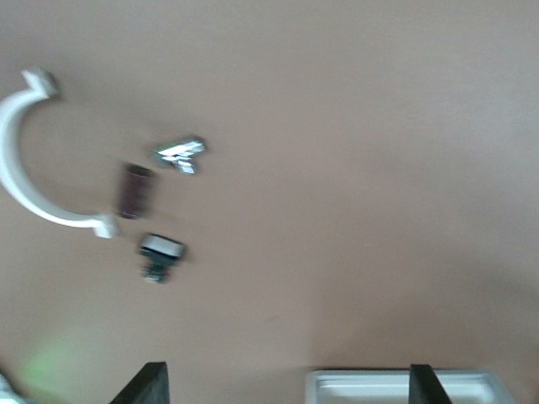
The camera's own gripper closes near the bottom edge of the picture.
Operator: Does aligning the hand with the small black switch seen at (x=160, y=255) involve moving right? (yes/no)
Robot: No.
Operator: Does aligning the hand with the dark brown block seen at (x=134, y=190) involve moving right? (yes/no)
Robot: No.
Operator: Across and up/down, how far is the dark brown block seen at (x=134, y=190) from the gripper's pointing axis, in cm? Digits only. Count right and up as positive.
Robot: [-20.6, 8.4]
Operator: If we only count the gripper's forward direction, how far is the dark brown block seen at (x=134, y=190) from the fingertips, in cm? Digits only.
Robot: 33.2
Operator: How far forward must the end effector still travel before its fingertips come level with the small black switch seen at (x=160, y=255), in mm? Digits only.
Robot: 348
